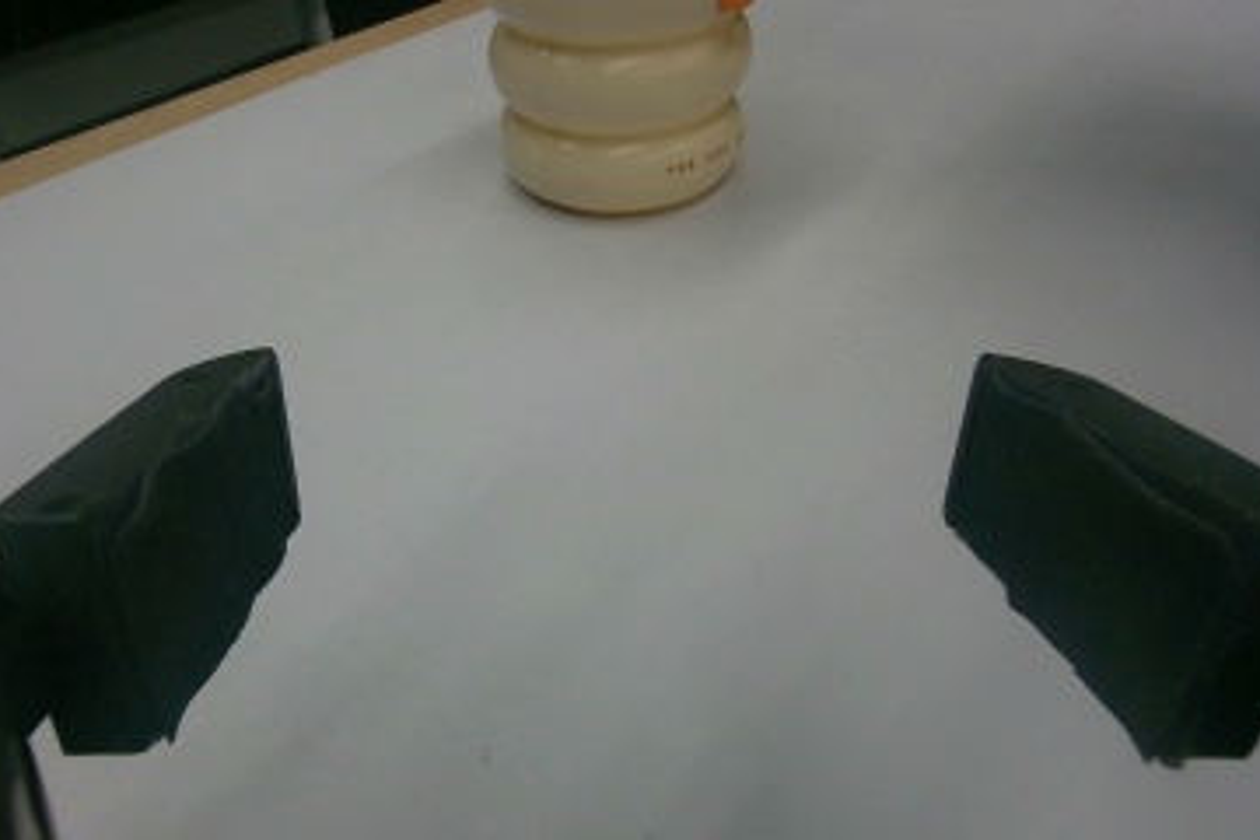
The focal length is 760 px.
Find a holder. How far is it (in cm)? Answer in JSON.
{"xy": [621, 106], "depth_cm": 27.3}
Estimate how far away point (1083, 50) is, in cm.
41.1
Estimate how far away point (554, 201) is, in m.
0.310
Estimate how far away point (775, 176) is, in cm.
32.8
